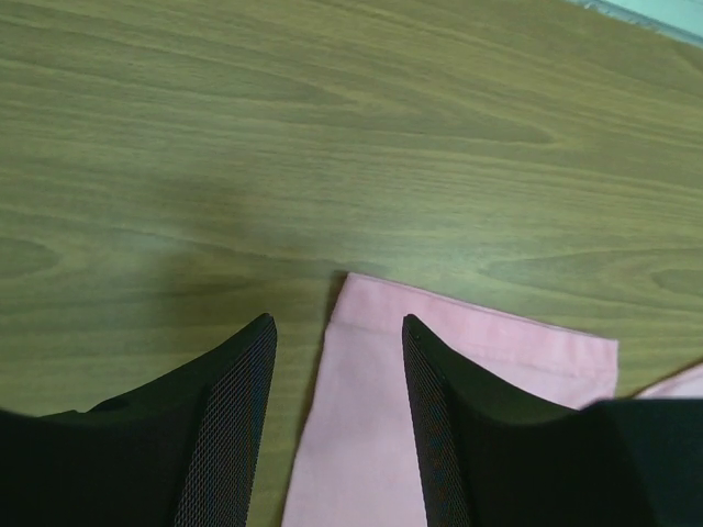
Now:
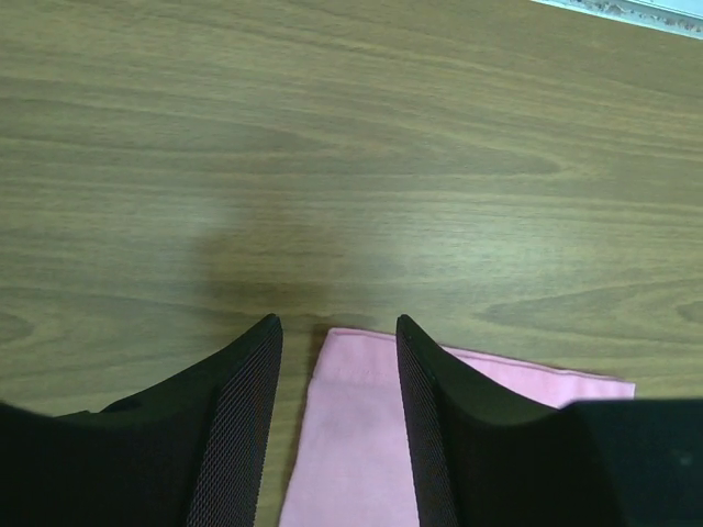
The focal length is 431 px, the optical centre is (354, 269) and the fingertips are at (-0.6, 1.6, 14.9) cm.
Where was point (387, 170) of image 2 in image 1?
[401, 128]
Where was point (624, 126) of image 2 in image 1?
[606, 106]
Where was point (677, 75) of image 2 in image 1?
[649, 65]
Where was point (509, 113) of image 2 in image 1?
[509, 86]
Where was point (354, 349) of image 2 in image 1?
[371, 294]
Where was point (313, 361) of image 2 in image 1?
[331, 306]
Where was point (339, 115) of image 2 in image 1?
[360, 74]
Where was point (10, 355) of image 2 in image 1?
[33, 285]
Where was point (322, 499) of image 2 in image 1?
[335, 444]
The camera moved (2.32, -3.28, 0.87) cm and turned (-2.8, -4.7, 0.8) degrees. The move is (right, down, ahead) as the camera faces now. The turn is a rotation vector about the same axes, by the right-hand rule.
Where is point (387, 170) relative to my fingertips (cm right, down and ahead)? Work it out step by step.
Same point in image 1: (401, 128)
Lens distortion: small
With the camera's turn undone = (401, 128) rotated by (2.8, 4.7, -0.8) degrees = (436, 101)
Disparity in y = 101 - 170 = -69 px
Pixels from centre = 101 - 269 = -168 px
Depth = (focal length * move down - pixels from centre * move ahead) / disparity = (431 * (-3.28) - (-168) * 0.87) / (-69) = (-1413.68 - (-146.16)) / (-69) = -1267.52 / (-69) = 18.4 cm
Right of the camera = (x - centre x) * depth / focal length = (387 - 354) * 18.4 / 431 = 1.4 cm
Down from the camera = (y - centre y) * depth / focal length = (170 - 269) * 18.4 / 431 = -4.2 cm
Offset = (right, down, depth) - fingertips = (1.4, -4.2, 18.4) - (-0.6, 1.6, 14.9) = (2.0, -5.8, 3.5) cm
Between the fingers? no
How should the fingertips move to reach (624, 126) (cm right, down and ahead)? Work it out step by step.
Same point in image 1: (606, 106)
Lens distortion: small
With the camera's turn undone = (606, 106) rotated by (2.8, 4.7, -0.8) degrees = (659, 68)
Disparity in y = 68 - 126 = -58 px
Pixels from centre = 68 - 269 = -201 px
Depth = (focal length * move down - pixels from centre * move ahead) / disparity = (431 * (-3.28) - (-201) * 0.87) / (-58) = (-1413.68 - (-174.87)) / (-58) = -1238.81 / (-58) = 21.4 cm
Right of the camera: about 13.6 cm
Down from the camera: about -7.2 cm
Offset = (right, down, depth) - fingertips = (13.6, -7.2, 21.4) - (-0.6, 1.6, 14.9) = (14.2, -8.8, 6.5) cm
Between the fingers? no
